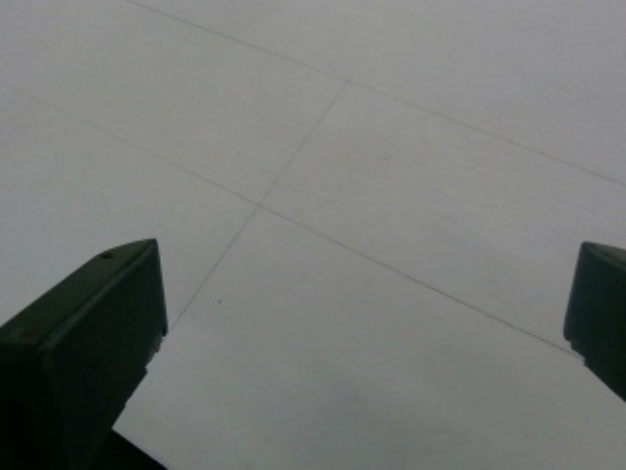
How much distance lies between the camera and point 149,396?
167mm

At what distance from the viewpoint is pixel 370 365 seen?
0.555 feet

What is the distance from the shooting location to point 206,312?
0.18 metres

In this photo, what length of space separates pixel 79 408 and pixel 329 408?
0.12m

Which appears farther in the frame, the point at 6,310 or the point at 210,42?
the point at 210,42

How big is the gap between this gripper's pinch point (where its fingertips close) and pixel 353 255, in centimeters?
7.9

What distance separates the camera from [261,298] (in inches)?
7.22

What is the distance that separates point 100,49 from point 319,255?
0.19m

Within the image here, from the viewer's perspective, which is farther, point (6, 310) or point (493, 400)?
point (6, 310)

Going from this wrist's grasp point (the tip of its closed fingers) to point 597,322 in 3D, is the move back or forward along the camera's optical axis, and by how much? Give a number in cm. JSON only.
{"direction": "back", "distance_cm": 2.3}

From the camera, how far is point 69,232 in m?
0.20

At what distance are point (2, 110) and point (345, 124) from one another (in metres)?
0.19

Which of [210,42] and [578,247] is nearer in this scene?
[578,247]

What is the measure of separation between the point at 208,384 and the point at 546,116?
0.21 meters

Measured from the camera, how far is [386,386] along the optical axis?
0.17m

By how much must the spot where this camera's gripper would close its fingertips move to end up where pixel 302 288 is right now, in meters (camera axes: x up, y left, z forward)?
(-0.017, 0.016, 0.073)

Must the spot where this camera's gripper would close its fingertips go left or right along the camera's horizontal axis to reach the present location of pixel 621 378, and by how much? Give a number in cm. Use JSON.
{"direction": "right", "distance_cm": 5.0}

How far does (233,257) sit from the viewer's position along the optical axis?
193 millimetres

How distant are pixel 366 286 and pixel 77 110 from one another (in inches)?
7.33

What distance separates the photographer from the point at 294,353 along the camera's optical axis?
0.17m

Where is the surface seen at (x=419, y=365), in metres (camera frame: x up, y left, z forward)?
(-0.052, -0.043, 0.168)

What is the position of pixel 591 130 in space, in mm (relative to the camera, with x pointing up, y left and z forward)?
(55, -147, 219)

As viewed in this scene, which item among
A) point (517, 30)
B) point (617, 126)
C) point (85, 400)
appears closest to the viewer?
point (85, 400)

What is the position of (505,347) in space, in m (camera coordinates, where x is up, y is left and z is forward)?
(-0.046, -0.078, 0.170)

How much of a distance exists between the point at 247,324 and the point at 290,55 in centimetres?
16.1

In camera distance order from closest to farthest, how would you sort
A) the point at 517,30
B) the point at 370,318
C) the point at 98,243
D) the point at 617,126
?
1. the point at 370,318
2. the point at 98,243
3. the point at 617,126
4. the point at 517,30

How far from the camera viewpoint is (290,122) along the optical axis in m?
0.23
